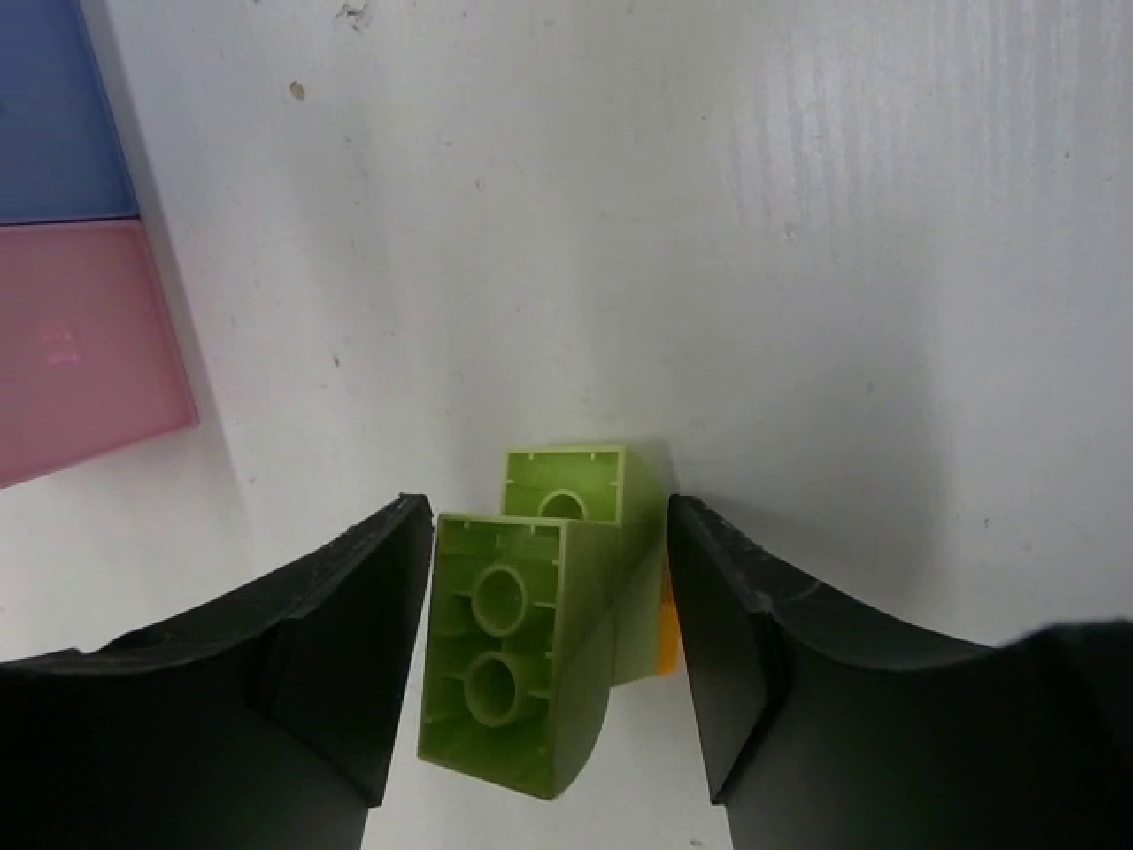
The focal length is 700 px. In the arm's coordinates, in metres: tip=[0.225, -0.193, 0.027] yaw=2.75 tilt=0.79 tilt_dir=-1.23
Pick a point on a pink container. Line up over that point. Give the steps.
Pink container: at (92, 372)
Where the gripper would land: (544, 510)
Gap right in the picture ≈ -0.168 m
Gap up in the picture ≈ 0.012 m
Picture right, in the arm's axes = (cos(yaw), sin(yaw)) = (cos(2.75), sin(2.75)) = (-0.924, 0.382)
Picture up, in the arm's axes = (-sin(yaw), cos(yaw)) = (-0.382, -0.924)
Move = gap right × picture right + gap up × picture up = -0.168 × (-0.924, 0.382) + 0.012 × (-0.382, -0.924) = (0.151, -0.075) m
New position = tip + move = (0.225, -0.193) + (0.151, -0.075) = (0.376, -0.268) m
Length of the move = √(0.151² + (-0.075)²) = 0.169 m
Already lined up (within 0.02 m)? 0.169 ≥ 0.02, so no
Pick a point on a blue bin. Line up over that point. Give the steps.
Blue bin: at (64, 172)
Where the gripper would land: (544, 510)
Gap right in the picture ≈ -0.176 m
Gap up in the picture ≈ 0.072 m
Picture right, in the arm's axes = (cos(yaw), sin(yaw)) = (cos(2.75), sin(2.75)) = (-0.924, 0.382)
Picture up, in the arm's axes = (-sin(yaw), cos(yaw)) = (-0.382, -0.924)
Move = gap right × picture right + gap up × picture up = -0.176 × (-0.924, 0.382) + 0.072 × (-0.382, -0.924) = (0.135, -0.134) m
New position = tip + move = (0.225, -0.193) + (0.135, -0.134) = (0.360, -0.327) m
Length of the move = √(0.135² + (-0.134)²) = 0.190 m
Already lined up (within 0.02 m)? 0.190 ≥ 0.02, so no
